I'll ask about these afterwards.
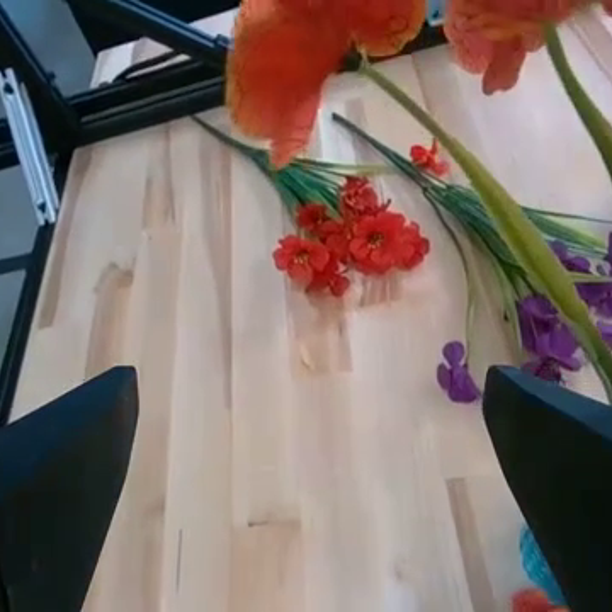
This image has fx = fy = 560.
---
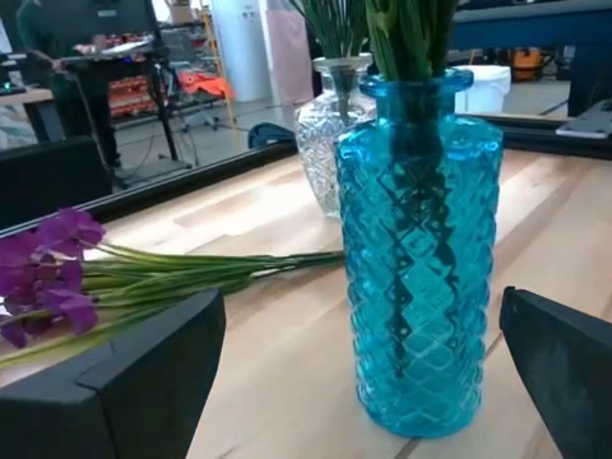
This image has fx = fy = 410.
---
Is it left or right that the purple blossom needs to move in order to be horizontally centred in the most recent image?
Right
